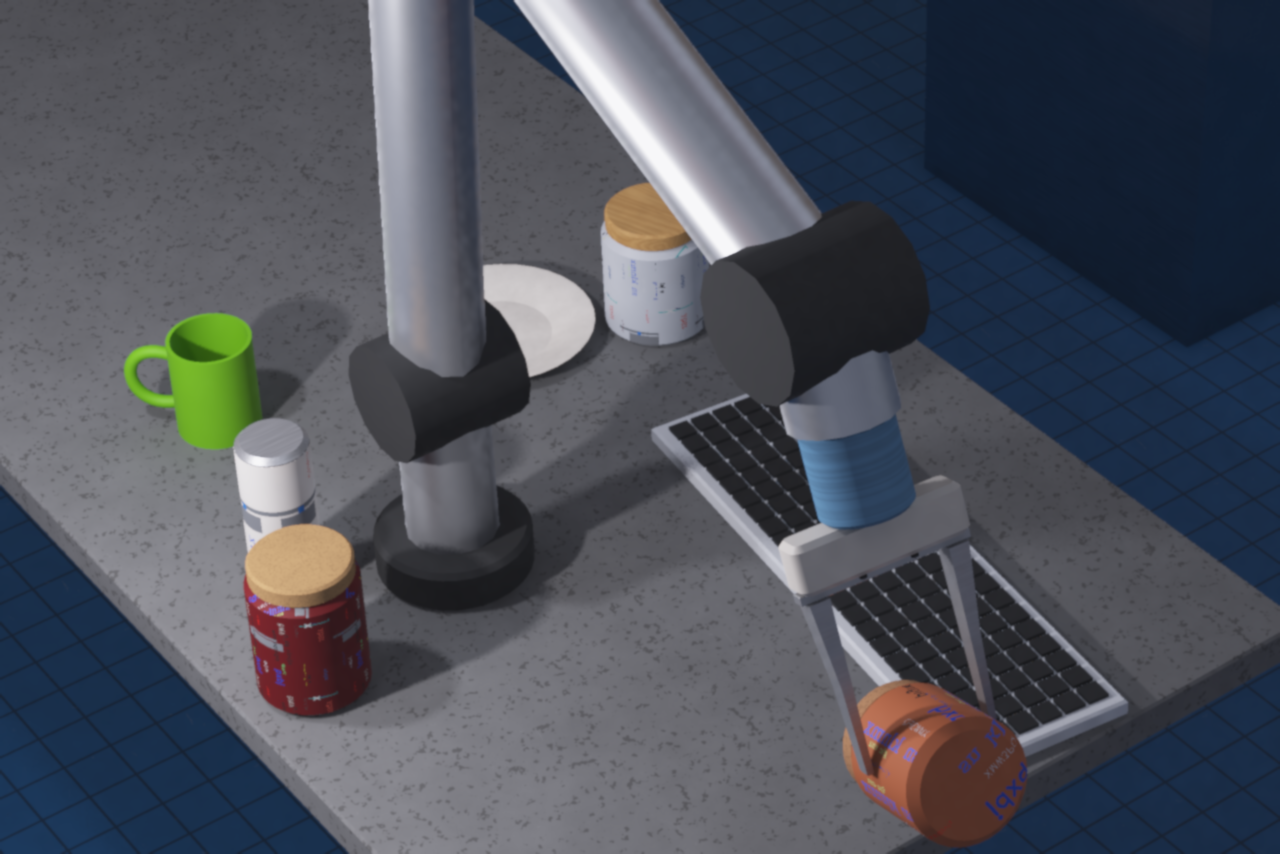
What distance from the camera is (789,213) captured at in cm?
196.6

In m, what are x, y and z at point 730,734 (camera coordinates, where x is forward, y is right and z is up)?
(2.405, 0.062, -0.210)

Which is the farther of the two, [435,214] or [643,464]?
[643,464]

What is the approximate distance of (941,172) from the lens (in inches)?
172.52

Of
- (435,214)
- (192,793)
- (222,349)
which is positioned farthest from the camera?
(192,793)

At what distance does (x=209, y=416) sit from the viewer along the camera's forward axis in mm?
2655

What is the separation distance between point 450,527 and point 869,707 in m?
0.507

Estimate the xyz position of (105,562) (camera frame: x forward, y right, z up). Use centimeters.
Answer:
(257.4, -39.1, -9.9)

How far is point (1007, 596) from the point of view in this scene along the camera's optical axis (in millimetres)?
2481

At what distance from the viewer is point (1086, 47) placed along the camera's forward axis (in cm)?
403.1

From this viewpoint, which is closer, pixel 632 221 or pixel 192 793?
pixel 632 221

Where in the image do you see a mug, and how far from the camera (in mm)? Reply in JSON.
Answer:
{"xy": [205, 379], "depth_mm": 2633}

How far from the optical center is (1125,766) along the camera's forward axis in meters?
3.557

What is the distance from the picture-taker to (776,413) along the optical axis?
2656 mm

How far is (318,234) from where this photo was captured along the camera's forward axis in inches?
113.98

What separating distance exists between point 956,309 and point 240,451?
1851mm

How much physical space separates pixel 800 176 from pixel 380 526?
1.953 meters

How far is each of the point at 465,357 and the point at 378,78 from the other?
9.12 inches
